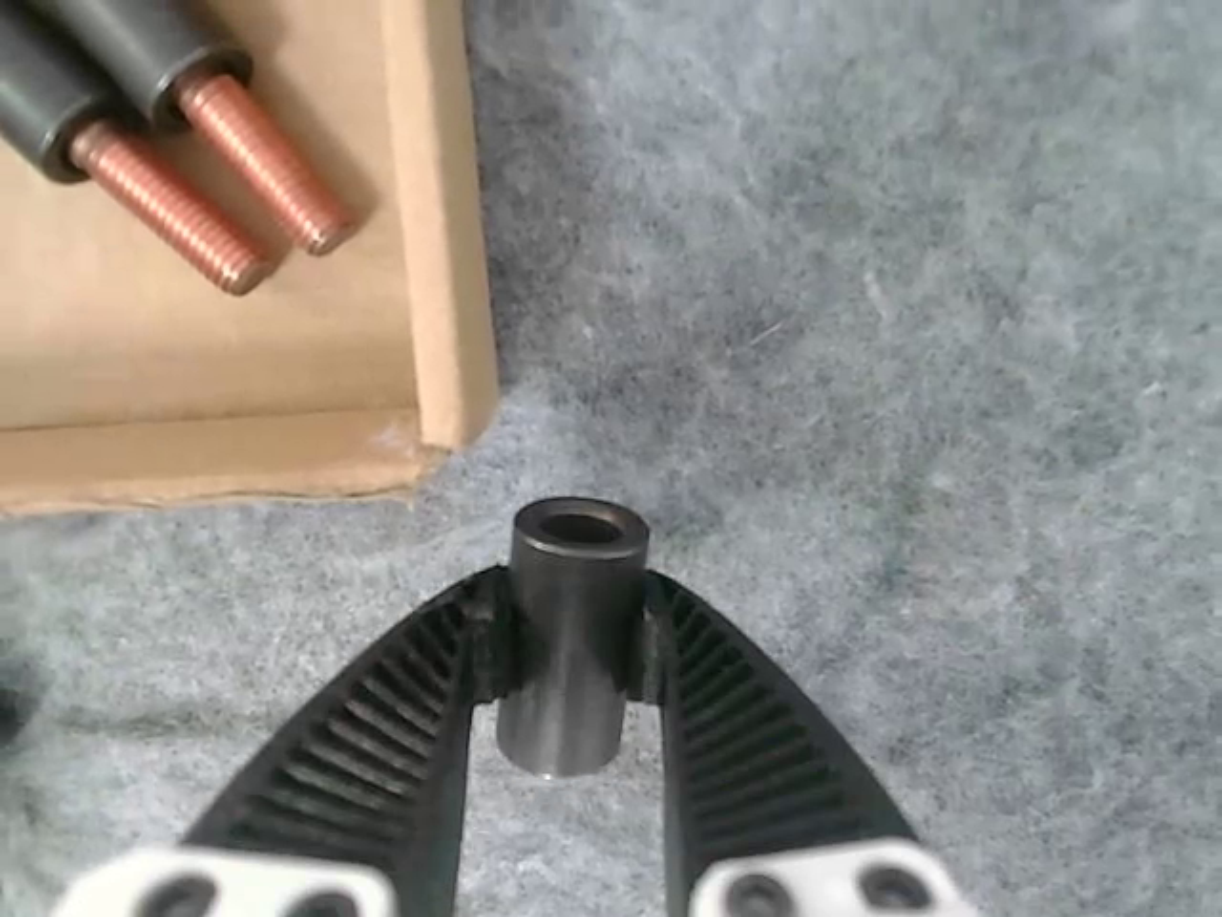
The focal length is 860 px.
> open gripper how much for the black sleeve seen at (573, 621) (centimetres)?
2 centimetres
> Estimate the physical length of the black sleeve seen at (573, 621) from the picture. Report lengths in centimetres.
4 centimetres
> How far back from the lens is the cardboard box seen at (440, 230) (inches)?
4 inches
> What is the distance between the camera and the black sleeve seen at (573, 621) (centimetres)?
12 centimetres
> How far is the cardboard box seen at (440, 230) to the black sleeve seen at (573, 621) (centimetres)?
5 centimetres
